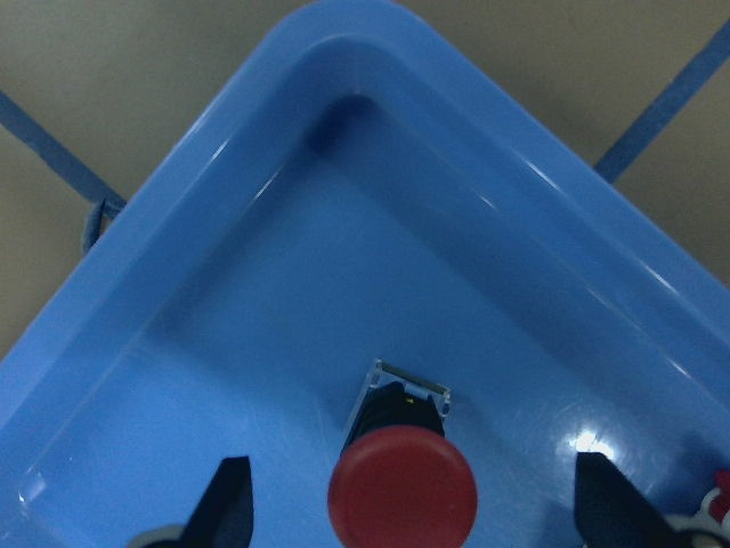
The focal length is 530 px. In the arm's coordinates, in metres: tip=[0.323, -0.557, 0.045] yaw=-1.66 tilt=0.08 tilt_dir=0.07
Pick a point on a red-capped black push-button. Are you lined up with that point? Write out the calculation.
Red-capped black push-button: pixel (403, 489)
Where the gripper would land: (409, 465)
Gap right in the picture ≈ -0.003 m
Gap up in the picture ≈ 0.003 m
Picture right, in the arm's axes = (cos(yaw), sin(yaw)) = (cos(-1.66), sin(-1.66)) = (-0.089, -0.996)
Picture up, in the arm's axes = (-sin(yaw), cos(yaw)) = (0.996, -0.089)
Move = gap right * picture right + gap up * picture up = -0.003 * (-0.089, -0.996) + 0.003 * (0.996, -0.089) = (0.003, 0.003) m
New position = tip + move = (0.323, -0.557) + (0.003, 0.003) = (0.326, -0.554) m
Distance to move = sqrt(0.003^2 + 0.003^2) = 0.004 m
Lined up (within 0.02 m)? 0.004 < 0.02, so yes
